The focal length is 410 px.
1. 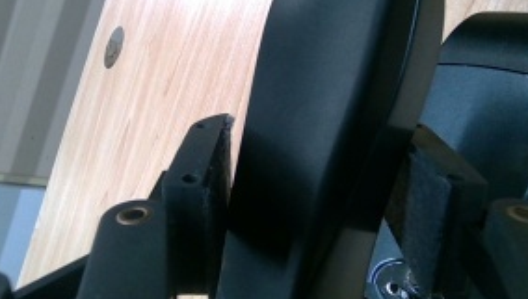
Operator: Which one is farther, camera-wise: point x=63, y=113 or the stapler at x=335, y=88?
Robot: Point x=63, y=113
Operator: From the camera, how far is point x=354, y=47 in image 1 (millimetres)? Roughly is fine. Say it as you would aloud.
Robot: Sixty-two millimetres
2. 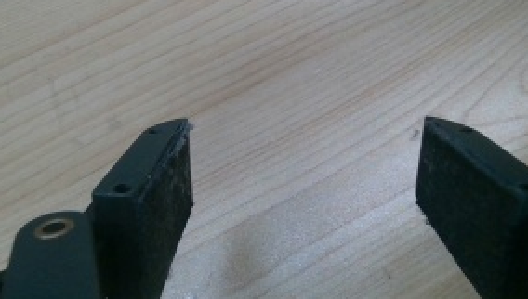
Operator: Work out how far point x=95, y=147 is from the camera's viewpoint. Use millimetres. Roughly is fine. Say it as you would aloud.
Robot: One hundred sixty-two millimetres
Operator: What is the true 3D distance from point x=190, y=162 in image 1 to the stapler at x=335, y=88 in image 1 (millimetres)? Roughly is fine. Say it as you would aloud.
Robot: Thirty-three millimetres
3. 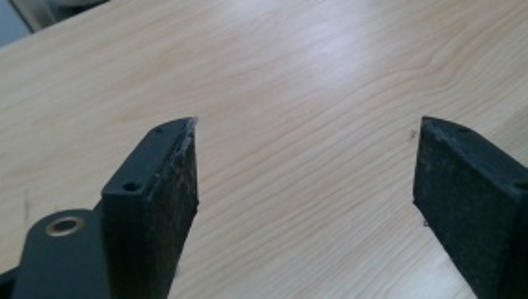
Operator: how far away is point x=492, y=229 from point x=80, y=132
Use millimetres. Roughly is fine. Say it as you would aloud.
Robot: Three hundred twenty-six millimetres
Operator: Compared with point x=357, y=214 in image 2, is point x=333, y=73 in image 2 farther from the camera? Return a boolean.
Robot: True
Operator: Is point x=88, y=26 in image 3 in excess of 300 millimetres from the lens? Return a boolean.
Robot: True
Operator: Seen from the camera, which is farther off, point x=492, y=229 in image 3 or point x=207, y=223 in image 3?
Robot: Point x=207, y=223 in image 3
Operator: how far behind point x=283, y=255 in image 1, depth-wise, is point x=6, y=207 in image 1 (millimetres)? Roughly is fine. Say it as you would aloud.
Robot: One thousand two hundred sixty-one millimetres
